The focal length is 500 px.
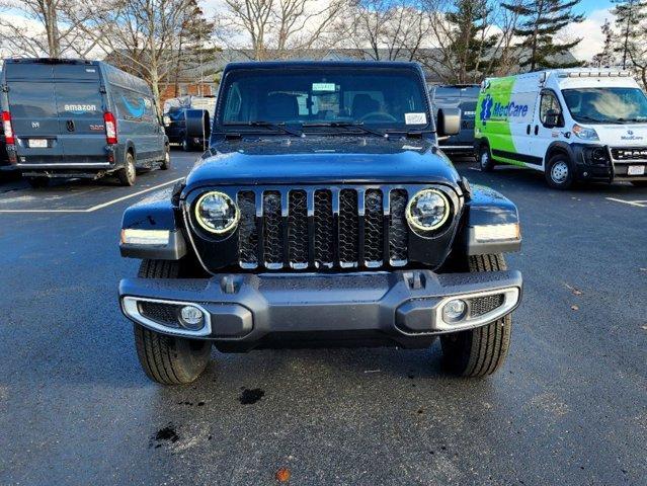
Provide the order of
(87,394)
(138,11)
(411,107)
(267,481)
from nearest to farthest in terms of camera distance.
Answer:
(267,481) → (87,394) → (411,107) → (138,11)

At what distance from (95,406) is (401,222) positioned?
1.96 meters

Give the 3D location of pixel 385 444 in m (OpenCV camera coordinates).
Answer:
(0.30, 0.99, 2.45)

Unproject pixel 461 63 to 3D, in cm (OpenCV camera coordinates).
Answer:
(980, -1279, 3569)

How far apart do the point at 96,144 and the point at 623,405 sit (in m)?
10.1

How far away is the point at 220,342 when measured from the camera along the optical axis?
94.3 inches

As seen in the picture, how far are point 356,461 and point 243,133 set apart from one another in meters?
2.30

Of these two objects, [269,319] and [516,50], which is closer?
[269,319]

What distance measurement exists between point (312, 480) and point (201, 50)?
45.1m

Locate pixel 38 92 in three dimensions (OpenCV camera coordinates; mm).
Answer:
(-5537, -2926, 9758)

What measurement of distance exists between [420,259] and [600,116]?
9002 millimetres

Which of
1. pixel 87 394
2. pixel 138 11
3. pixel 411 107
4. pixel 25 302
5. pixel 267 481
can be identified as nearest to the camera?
pixel 267 481

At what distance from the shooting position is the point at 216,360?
3305 millimetres

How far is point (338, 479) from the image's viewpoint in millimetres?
2211

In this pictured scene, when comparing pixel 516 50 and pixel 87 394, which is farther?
pixel 516 50

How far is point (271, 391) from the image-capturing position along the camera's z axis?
2.94m

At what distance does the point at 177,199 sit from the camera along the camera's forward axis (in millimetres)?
2617

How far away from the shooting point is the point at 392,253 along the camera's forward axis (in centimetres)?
252

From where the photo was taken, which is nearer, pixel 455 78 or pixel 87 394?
pixel 87 394

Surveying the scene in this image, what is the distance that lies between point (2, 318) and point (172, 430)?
7.71 feet

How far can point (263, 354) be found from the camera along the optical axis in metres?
3.39

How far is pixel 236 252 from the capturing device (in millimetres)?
2490

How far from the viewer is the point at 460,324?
2.36 m
